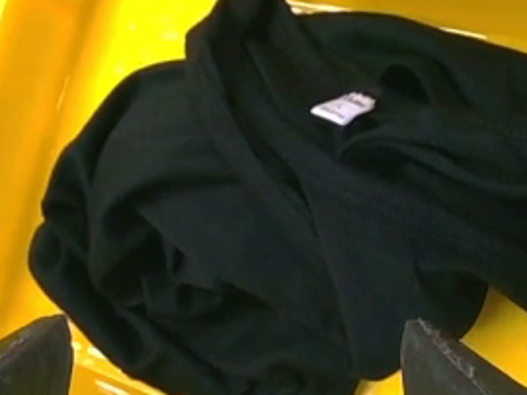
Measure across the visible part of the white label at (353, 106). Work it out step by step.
Physical span ~ 2.3 cm
Edges: (321, 118), (373, 100)
Apparent span = sqrt((373 - 321)**2 + (118 - 100)**2) = 55 px
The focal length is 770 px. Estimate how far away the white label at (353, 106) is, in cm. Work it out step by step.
Distance = focal length * physical span / apparent span = 770 * 2.3 / 55 = 32.2 cm
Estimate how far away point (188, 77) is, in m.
0.36
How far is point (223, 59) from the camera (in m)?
0.35
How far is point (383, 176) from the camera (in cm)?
30.5
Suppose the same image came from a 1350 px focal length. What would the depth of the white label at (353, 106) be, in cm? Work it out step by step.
Distance = focal length * physical span / apparent span = 1350 * 2.3 / 55 = 56.5 cm
